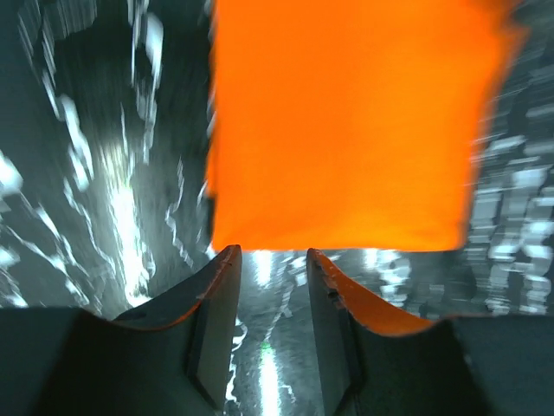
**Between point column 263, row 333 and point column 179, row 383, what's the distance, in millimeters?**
258 mm

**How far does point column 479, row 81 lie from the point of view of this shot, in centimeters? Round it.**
27 cm

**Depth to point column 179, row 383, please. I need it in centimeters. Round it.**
6 cm

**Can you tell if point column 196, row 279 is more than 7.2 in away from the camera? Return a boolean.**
false

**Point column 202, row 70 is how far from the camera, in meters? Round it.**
0.24 m

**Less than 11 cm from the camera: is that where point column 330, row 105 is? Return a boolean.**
false

